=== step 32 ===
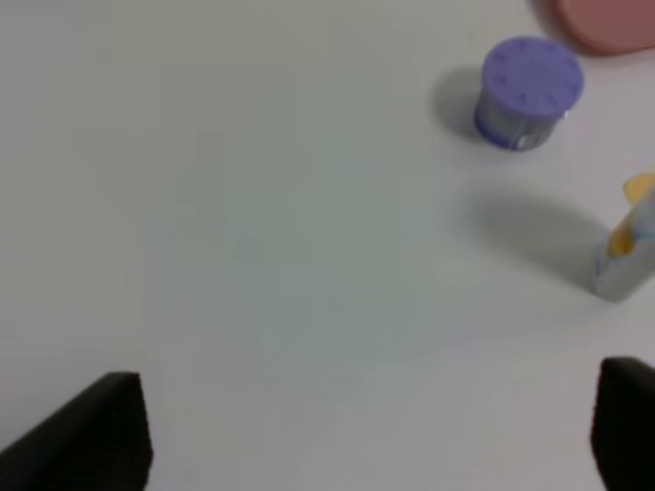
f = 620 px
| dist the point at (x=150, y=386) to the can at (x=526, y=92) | 33 cm |
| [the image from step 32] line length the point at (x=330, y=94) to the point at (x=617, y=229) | 24 cm |
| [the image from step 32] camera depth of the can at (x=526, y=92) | 46 cm |
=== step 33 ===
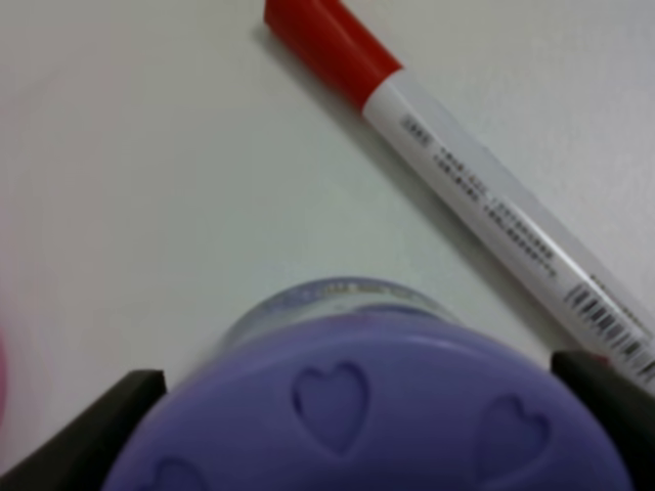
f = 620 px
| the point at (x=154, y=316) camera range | 15 cm |
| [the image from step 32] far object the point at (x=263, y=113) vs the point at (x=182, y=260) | the point at (x=263, y=113) |
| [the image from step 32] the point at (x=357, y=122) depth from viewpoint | 50 cm |
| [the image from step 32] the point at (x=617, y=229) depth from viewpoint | 41 cm |
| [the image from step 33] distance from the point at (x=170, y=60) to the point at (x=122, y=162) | 3 cm |
